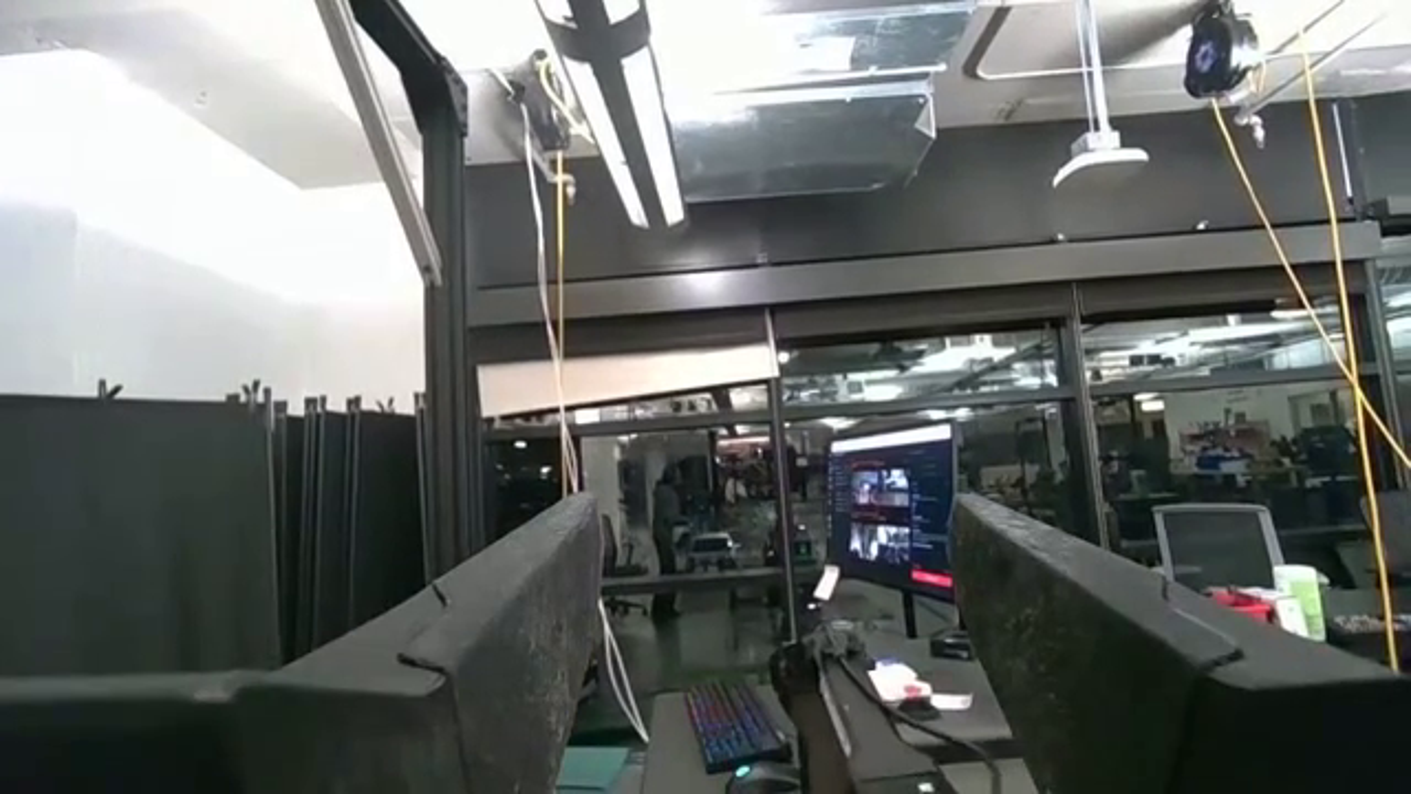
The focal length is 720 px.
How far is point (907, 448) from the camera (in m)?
1.376
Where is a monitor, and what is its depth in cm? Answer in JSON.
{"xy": [889, 466], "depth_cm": 142.9}
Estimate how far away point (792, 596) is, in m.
3.536
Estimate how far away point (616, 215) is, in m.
3.649
